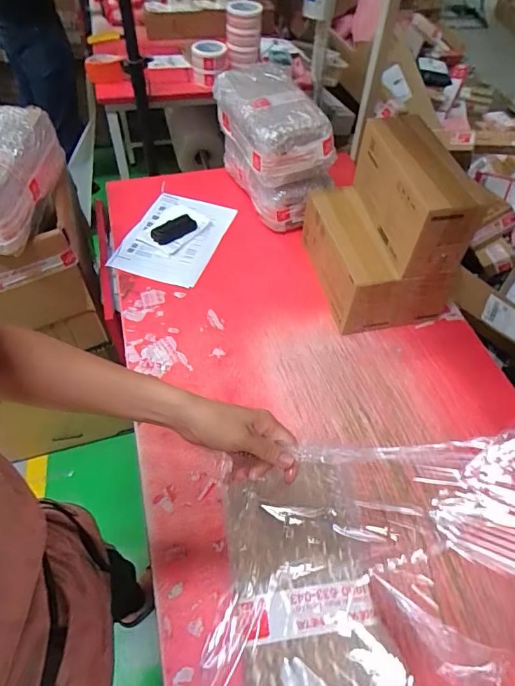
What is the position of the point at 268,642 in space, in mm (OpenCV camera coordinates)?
(12, 326, 482)

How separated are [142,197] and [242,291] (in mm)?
498

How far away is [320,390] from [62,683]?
1.897 ft

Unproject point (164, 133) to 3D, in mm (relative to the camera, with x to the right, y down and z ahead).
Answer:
(-504, -1134, 2400)

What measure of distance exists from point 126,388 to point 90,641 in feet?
0.813

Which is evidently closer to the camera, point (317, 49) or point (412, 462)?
point (412, 462)

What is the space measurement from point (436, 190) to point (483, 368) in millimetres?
367

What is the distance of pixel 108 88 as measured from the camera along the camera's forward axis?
1.421 m

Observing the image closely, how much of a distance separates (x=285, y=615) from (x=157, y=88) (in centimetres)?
148.5

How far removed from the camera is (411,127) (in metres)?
0.878

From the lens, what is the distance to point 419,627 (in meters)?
0.613

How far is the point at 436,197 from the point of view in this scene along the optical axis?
705 mm

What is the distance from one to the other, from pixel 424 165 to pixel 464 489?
57.7 centimetres

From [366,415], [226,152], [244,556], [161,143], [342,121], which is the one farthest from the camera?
[161,143]

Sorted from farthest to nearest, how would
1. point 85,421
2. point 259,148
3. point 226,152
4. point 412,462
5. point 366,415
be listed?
point 85,421, point 226,152, point 259,148, point 366,415, point 412,462

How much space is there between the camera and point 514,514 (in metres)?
0.419

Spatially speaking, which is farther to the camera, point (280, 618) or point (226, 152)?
point (226, 152)

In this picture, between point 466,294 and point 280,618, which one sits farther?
point 466,294

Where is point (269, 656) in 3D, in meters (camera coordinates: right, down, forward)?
(0.013, 0.337, 0.477)

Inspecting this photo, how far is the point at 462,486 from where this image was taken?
435 millimetres

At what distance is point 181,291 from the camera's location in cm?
97.2

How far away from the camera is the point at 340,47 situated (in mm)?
1642

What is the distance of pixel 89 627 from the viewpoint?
43.5 cm
